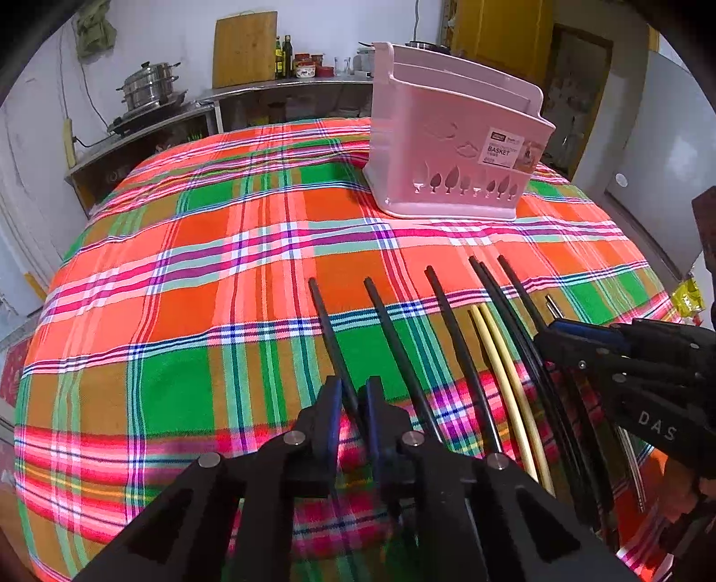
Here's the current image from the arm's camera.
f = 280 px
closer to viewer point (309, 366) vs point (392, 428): Point (392, 428)
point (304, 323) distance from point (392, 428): 8cm
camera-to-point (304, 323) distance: 14cm
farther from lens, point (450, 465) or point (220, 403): Point (220, 403)
